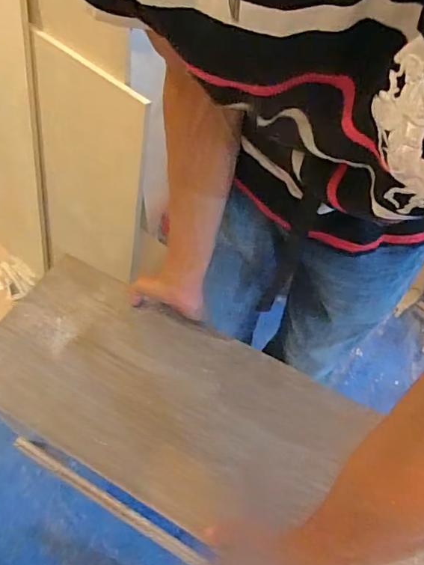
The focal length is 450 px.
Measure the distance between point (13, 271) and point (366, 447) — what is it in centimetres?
132.9

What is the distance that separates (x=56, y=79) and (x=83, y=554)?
3.427 ft

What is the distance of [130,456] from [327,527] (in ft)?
1.015

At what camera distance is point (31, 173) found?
48.25 inches

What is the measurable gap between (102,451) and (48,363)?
0.156 metres

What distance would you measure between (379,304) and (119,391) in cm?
37.0

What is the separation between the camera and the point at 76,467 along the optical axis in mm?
758

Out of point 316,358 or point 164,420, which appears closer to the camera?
point 164,420

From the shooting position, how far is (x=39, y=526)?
1053mm

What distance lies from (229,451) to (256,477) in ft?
0.153

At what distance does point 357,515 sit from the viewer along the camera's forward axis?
28.2cm

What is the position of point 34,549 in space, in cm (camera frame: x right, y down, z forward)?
(-41.4, 62.2, 102.2)

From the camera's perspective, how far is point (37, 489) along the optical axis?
3.607 ft

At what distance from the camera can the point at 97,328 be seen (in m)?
0.678

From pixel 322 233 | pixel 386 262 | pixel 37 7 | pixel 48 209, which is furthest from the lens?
pixel 48 209

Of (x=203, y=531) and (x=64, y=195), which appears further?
(x=64, y=195)

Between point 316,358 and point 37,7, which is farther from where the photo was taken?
point 37,7

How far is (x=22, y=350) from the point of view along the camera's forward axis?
650mm

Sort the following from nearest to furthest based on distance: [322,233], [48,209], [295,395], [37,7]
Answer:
[322,233] → [295,395] → [37,7] → [48,209]

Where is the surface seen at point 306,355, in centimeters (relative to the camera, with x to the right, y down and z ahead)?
(16.0, 12.5, 75.2)

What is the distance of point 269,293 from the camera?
694mm

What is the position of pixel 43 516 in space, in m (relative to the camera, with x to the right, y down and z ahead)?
(-0.407, 0.568, 1.068)

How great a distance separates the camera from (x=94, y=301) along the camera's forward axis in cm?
71.3
